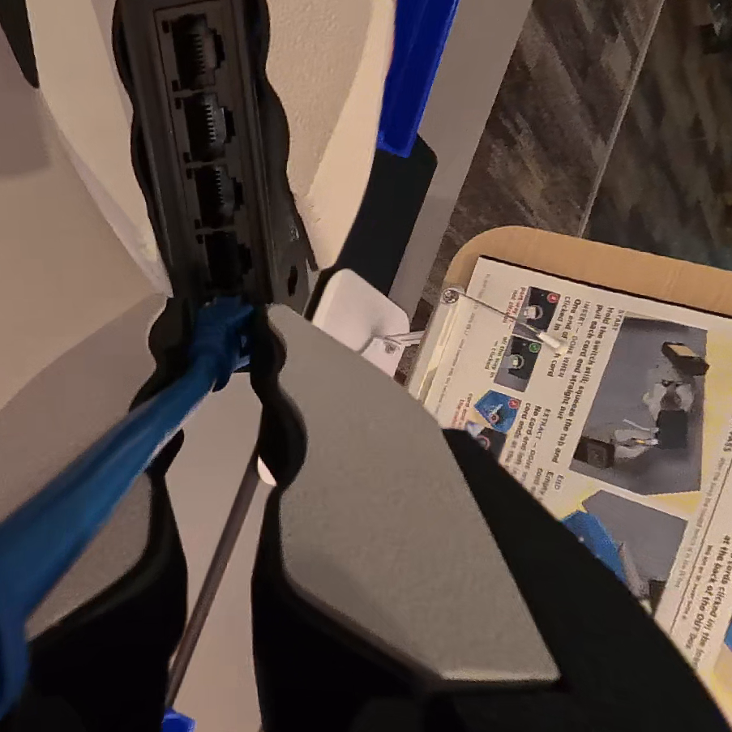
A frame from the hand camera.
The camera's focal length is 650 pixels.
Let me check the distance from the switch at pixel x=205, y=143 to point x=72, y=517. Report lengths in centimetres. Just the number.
8.9
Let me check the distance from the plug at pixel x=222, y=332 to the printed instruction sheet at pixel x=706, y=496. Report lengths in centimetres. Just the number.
47.6
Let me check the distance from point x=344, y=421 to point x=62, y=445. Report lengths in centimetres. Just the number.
4.0
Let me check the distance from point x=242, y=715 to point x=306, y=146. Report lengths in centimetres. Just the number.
71.9
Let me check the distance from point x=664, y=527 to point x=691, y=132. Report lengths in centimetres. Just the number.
413.7
